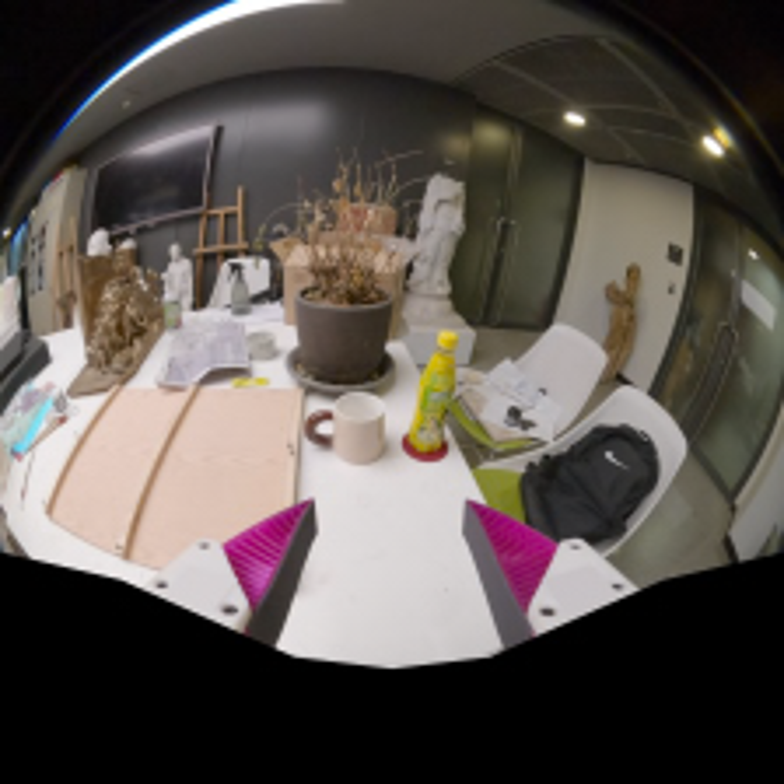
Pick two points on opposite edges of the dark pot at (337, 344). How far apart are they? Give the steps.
Real span: about 18.6 cm
Edge pixels: (299, 336), (383, 342)
Span in pixels = sqrt((383 - 299)^2 + (342 - 336)^2) = 84 px
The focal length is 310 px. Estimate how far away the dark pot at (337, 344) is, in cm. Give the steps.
Distance = focal length * real span / span in pixels = 310 * 18.6 / 84 = 68.6 cm
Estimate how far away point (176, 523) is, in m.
0.345
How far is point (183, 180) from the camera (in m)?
1.603
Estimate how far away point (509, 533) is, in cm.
11.9
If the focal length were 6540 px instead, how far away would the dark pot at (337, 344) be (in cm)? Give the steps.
Distance = focal length * real span / span in pixels = 6540 * 18.6 / 84 = 1448.1 cm
